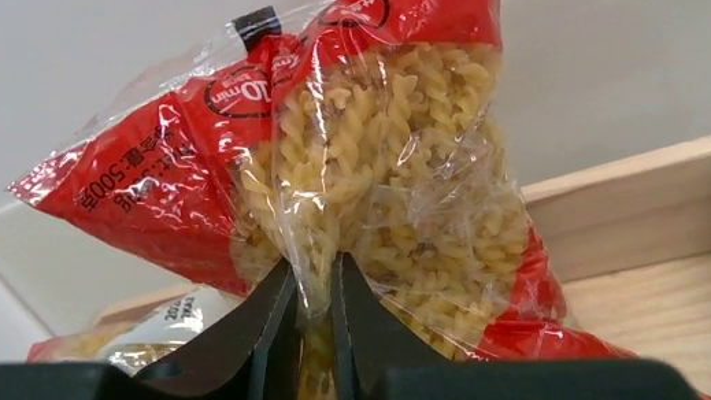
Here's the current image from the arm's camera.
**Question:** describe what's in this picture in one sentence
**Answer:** A dark gripper is pinching a clear and red plastic bag of spiral pasta, with another package at the lower left and pale wood on the right.

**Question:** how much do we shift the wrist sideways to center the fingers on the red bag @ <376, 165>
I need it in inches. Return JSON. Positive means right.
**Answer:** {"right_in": 0.6}

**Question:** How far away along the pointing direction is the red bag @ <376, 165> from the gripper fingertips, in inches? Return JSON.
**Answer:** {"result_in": 0.5}

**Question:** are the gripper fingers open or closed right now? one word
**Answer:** Closed

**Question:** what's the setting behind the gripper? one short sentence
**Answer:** There's a light wooden tray or box against a plain whitish background.

